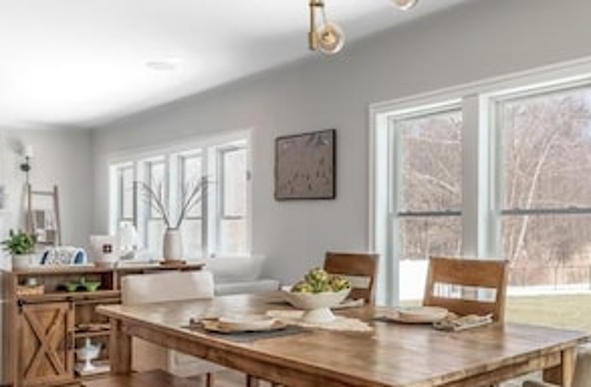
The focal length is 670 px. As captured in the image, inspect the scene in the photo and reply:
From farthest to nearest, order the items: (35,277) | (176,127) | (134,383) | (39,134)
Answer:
1. (39,134)
2. (176,127)
3. (35,277)
4. (134,383)

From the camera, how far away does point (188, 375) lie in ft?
15.5

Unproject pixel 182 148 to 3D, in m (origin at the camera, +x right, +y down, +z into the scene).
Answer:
(-1.18, -0.48, 7.57)

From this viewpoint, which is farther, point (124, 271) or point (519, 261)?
point (124, 271)

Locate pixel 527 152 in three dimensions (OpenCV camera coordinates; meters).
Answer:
(1.44, -0.26, 4.00)

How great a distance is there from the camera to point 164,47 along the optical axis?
549cm

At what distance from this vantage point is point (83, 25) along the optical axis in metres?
5.02

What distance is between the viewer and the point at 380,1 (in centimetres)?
431

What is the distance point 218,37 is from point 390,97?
53.7 inches

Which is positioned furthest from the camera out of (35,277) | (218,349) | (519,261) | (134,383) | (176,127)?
(176,127)

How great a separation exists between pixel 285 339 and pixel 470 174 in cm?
231

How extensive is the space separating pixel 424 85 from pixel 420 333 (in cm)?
251

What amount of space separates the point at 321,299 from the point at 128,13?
115 inches

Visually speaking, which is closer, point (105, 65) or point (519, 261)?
point (519, 261)

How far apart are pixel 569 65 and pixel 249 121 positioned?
3.41 m

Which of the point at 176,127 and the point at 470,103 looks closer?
the point at 470,103

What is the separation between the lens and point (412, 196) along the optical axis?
15.7 feet

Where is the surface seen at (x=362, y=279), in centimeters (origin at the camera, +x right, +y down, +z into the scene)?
(37, 47, 363)

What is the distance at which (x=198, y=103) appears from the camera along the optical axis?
7279 millimetres

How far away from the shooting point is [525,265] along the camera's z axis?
3972mm

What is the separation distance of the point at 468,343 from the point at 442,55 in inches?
106

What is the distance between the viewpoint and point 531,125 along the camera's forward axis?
157 inches

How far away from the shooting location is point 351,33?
4.96 meters
